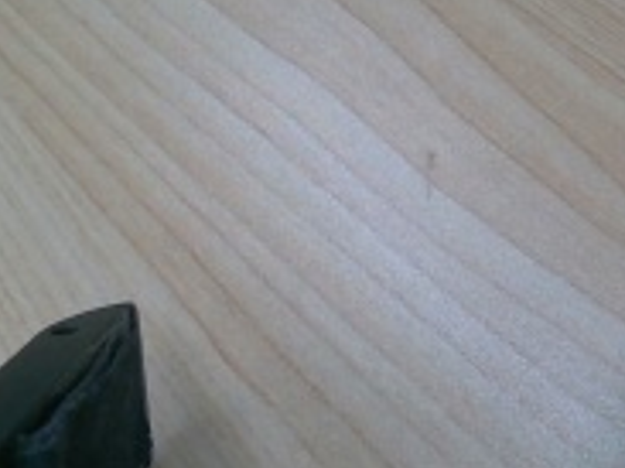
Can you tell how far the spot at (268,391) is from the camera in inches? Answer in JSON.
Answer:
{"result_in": 4.2}
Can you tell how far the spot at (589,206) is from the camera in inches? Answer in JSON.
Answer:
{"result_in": 4.8}
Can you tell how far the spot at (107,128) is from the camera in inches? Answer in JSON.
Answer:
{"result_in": 5.4}
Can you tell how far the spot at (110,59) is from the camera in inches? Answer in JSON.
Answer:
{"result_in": 5.7}
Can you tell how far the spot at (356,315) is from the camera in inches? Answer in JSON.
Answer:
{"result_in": 4.5}
